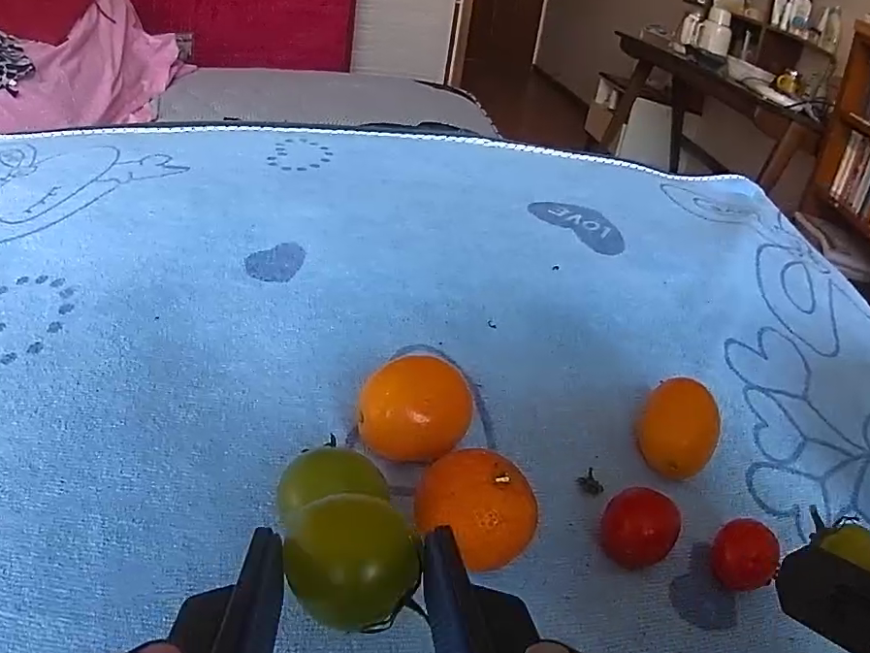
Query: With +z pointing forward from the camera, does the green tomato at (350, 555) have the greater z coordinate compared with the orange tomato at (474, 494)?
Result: no
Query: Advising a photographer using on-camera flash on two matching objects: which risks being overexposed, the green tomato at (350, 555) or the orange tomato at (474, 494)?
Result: the green tomato
